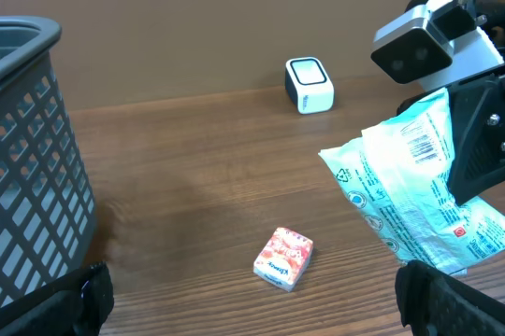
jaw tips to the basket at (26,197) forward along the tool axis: 16.6 cm
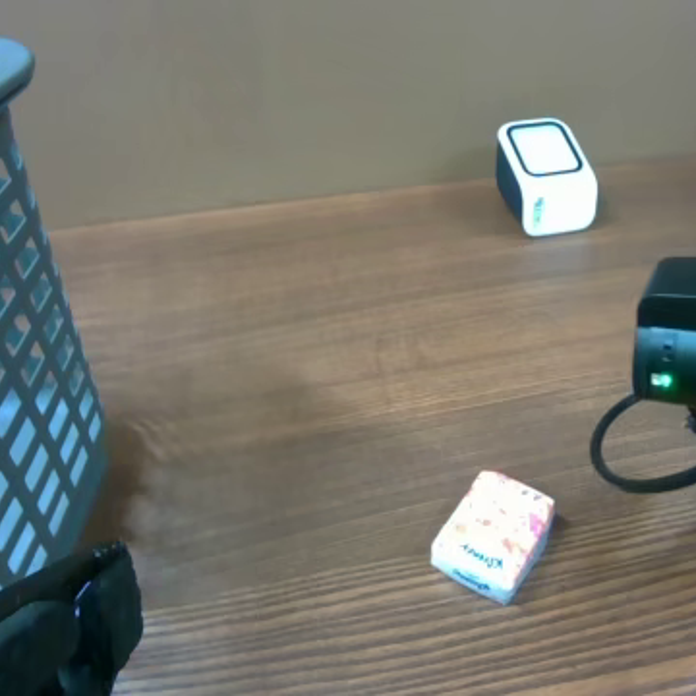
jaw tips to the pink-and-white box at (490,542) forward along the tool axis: 23.2 cm
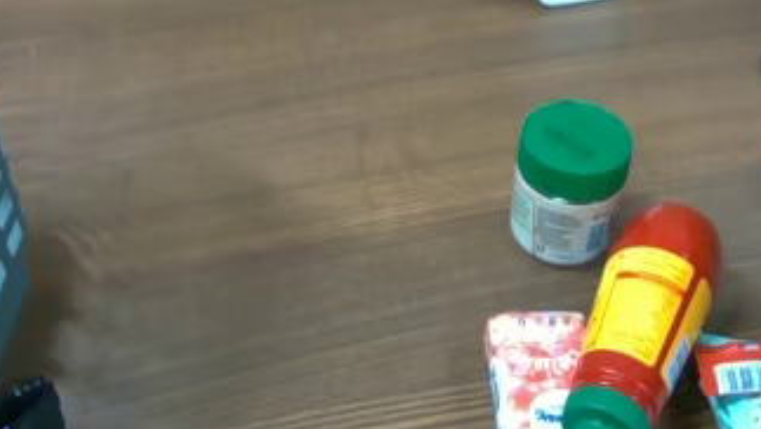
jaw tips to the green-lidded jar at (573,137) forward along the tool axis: 33.4 cm
